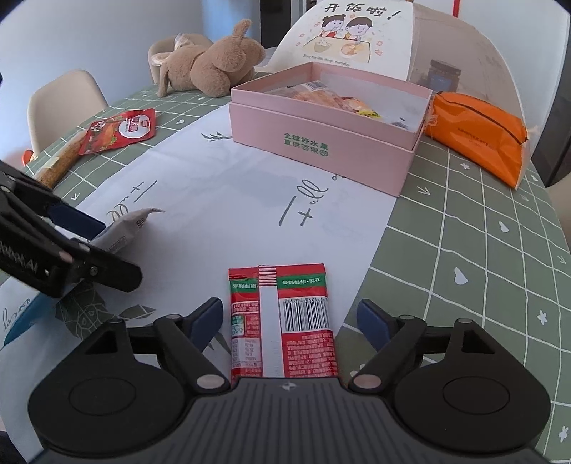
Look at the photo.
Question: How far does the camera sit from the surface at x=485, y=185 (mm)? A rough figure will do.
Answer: roughly 258 millimetres

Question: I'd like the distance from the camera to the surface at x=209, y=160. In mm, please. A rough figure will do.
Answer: roughly 275 millimetres

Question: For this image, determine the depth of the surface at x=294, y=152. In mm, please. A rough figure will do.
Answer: roughly 263 millimetres

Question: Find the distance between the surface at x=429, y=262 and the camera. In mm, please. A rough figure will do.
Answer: roughly 184 millimetres

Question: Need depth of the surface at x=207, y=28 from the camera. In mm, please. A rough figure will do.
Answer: roughly 1924 millimetres

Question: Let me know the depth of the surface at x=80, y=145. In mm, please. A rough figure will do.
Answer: roughly 299 millimetres

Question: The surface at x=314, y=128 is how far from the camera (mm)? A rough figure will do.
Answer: roughly 231 millimetres

